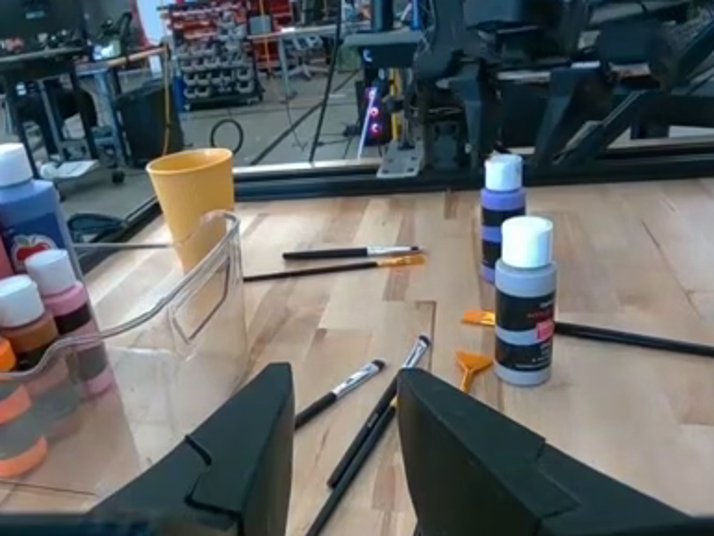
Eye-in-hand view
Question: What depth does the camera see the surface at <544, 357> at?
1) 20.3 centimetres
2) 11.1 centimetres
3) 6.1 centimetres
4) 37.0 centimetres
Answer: 4

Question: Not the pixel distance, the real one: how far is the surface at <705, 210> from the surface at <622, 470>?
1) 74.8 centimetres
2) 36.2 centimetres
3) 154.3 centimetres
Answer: 2

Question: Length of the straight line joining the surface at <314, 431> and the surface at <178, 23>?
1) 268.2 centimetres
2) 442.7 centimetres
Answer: 2

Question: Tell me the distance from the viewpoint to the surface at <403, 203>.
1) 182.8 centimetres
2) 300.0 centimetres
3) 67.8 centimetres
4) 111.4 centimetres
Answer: 3

